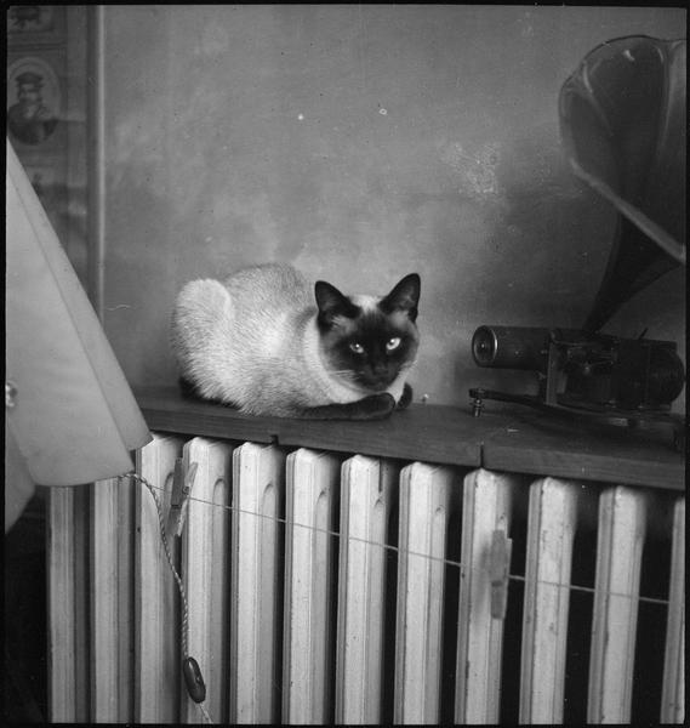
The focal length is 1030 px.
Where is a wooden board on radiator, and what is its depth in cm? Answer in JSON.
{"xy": [445, 441], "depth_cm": 100.8}
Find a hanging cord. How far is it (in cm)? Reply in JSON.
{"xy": [187, 660], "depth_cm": 108.5}
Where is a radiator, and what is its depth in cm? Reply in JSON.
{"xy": [365, 596], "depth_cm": 104.3}
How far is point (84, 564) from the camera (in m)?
1.185
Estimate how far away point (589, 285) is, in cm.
114.8
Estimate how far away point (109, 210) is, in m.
1.370
